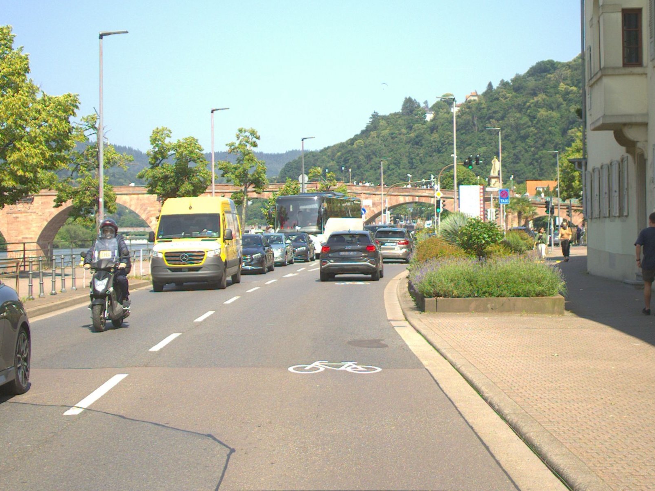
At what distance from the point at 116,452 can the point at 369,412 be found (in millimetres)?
2754

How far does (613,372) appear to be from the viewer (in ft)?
47.9

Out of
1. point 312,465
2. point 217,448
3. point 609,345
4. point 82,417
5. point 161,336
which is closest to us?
point 312,465

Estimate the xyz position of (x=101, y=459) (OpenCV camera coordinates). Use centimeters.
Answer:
(-147, 138, 912)

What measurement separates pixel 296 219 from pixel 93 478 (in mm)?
65338

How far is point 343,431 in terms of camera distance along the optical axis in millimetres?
10436

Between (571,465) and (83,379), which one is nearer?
(571,465)

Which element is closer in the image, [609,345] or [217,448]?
[217,448]

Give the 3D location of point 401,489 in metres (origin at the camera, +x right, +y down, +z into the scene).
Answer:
(0.44, 1.42, 8.22)

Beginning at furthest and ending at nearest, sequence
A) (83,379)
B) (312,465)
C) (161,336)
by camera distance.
(161,336) > (83,379) > (312,465)

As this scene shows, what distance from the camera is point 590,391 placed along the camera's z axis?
12.7m

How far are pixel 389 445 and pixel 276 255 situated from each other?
137 feet

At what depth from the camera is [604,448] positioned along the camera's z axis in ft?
30.9

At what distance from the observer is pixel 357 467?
8.88 m

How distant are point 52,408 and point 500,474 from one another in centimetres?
438

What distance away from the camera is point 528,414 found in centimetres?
1117

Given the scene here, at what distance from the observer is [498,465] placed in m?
9.10

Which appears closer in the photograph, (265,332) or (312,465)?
(312,465)

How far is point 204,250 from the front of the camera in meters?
37.5

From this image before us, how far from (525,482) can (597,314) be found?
16646 mm

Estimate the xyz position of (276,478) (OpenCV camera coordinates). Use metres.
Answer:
(-0.31, 1.40, 8.53)

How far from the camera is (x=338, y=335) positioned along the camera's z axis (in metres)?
20.2

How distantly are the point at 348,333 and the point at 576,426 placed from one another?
10.3 meters
